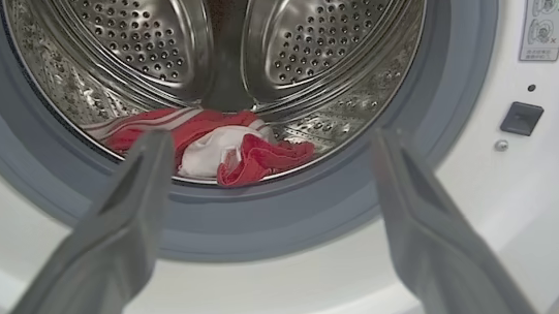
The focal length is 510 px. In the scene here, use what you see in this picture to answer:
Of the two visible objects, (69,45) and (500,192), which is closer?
(500,192)

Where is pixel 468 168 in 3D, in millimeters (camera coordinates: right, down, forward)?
(134, 8, 361)

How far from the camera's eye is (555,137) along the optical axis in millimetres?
343

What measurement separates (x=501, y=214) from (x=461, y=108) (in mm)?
97

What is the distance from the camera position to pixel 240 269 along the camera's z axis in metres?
0.409

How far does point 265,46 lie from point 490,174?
0.420 meters

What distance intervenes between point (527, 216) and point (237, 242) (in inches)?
8.34

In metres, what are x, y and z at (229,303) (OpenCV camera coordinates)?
(-0.040, 0.119, 0.425)

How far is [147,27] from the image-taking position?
690 millimetres

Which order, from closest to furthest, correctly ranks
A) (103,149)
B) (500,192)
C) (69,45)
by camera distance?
(500,192), (103,149), (69,45)

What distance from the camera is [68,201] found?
36.1 centimetres

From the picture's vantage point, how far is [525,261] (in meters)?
0.387

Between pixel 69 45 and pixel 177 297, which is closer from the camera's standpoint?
pixel 177 297

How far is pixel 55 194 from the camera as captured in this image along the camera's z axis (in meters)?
0.358

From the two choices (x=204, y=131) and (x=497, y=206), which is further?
(x=204, y=131)

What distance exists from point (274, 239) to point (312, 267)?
4.5 centimetres

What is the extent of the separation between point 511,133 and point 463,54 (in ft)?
0.247

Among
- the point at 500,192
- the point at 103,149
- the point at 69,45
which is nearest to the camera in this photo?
the point at 500,192

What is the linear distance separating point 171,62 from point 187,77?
32mm

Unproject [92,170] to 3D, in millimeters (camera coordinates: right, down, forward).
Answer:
(-148, 11, 405)

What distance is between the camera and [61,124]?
16.36 inches

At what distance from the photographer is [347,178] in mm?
397

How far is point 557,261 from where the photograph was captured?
1.277 ft
